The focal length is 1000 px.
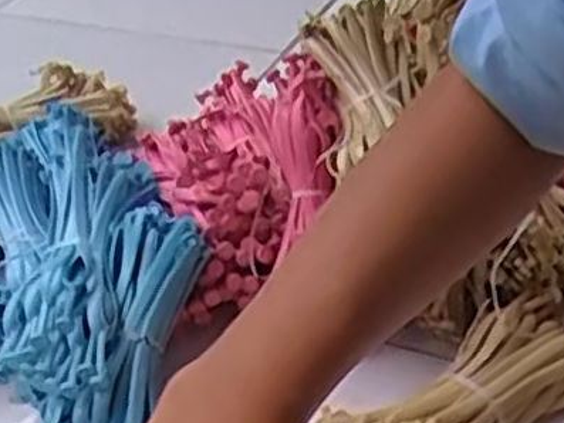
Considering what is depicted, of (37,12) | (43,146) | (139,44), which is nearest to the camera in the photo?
(43,146)

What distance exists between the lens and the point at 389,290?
0.338 m

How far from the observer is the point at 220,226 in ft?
2.343

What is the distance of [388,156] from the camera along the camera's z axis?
1.232 feet

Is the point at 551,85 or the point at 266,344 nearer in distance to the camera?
the point at 266,344

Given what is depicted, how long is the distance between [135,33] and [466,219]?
1.153 metres

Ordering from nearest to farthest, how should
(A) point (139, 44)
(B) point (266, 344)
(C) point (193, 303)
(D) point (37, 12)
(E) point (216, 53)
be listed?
(B) point (266, 344) < (C) point (193, 303) < (D) point (37, 12) < (A) point (139, 44) < (E) point (216, 53)

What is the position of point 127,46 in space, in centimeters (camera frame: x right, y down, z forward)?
(-22.1, -23.5, 144.1)

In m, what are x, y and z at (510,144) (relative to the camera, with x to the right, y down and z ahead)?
(0.085, -0.025, 0.373)

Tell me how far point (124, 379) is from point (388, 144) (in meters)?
0.326

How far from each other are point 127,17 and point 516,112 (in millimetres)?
1129

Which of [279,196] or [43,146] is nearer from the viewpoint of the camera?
[279,196]

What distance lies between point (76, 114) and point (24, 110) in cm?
8.7

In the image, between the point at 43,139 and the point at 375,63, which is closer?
the point at 375,63

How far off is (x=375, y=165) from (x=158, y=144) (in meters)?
0.504

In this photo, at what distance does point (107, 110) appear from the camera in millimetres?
912

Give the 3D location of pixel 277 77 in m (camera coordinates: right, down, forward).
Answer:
(-0.003, -0.101, 0.759)

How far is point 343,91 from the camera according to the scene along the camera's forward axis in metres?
0.704

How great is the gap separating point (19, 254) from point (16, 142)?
0.139 m

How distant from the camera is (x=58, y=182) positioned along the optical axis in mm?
746

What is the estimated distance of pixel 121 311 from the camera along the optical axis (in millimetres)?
656

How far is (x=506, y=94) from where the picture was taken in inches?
14.29

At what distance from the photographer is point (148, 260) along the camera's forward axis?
68.1 centimetres
